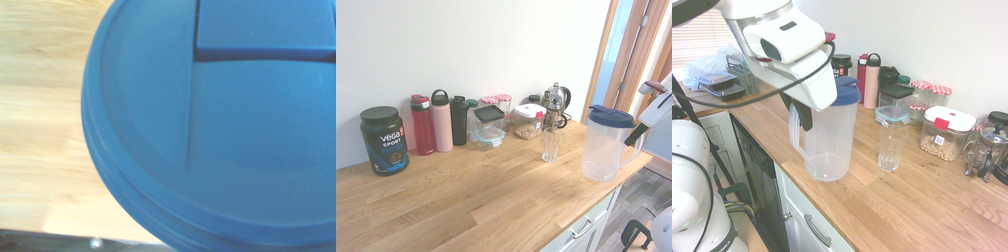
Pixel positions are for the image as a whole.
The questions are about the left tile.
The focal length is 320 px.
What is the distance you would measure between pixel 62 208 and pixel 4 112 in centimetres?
16.7

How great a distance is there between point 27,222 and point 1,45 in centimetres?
27.7

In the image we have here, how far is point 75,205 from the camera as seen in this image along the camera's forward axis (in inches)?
15.97

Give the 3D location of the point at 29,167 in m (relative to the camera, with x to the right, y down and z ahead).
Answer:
(-0.184, 0.059, 0.425)

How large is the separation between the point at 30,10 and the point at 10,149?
0.771ft

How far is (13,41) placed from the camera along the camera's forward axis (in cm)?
50.1

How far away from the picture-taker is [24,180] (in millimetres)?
420

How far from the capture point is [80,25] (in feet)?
1.651

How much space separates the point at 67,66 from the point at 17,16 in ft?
0.442

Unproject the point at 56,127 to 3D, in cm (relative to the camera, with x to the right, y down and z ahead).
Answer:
(-15.6, 0.6, 44.4)

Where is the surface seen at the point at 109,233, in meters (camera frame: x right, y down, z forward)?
(-0.072, 0.135, 0.390)

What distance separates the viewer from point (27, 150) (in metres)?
0.434

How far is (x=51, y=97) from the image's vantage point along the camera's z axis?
1.514 feet

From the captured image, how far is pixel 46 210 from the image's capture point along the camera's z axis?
1.332ft

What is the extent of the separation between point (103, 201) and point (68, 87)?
0.576ft

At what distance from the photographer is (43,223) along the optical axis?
401 mm

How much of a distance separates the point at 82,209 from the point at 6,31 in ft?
1.027

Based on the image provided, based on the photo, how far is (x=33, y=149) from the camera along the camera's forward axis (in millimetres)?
434
